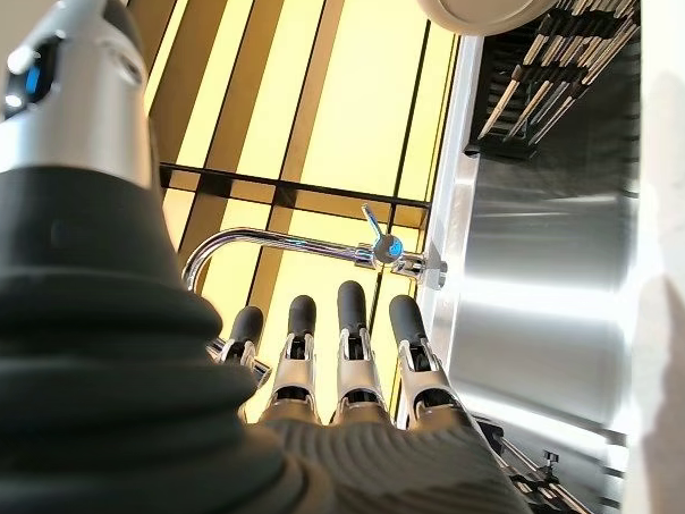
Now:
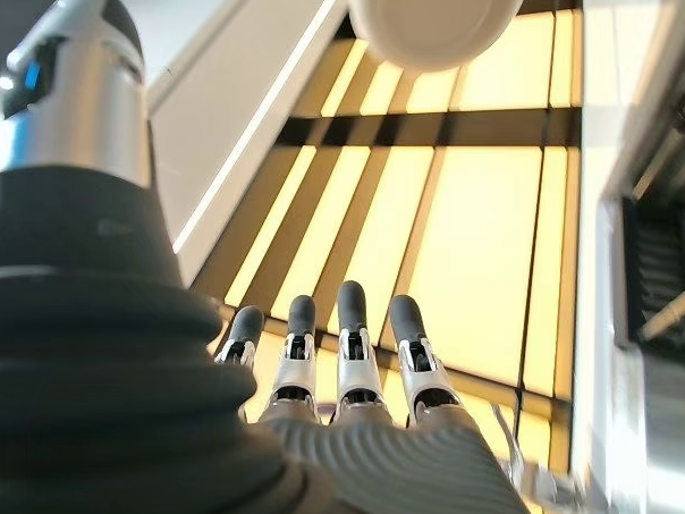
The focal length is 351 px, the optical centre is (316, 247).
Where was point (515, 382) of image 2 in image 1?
[392, 200]
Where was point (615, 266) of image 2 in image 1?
[473, 84]
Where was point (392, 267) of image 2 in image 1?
[296, 109]
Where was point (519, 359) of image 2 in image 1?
[396, 180]
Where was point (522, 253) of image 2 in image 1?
[411, 89]
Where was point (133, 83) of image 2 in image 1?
on the gripper
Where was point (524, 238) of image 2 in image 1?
[415, 74]
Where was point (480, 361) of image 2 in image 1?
[367, 187]
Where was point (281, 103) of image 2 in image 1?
out of view
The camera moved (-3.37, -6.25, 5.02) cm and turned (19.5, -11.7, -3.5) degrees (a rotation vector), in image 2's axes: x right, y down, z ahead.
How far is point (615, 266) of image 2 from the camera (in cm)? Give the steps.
Match in image 1: (473, 84)
Lens distortion: too large to triangulate
Depth by eye ≈ 43.8 cm
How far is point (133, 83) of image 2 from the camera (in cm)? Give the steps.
Match in image 1: it moves with the camera, so can't triangulate
Depth by eye ≈ 6.7 cm
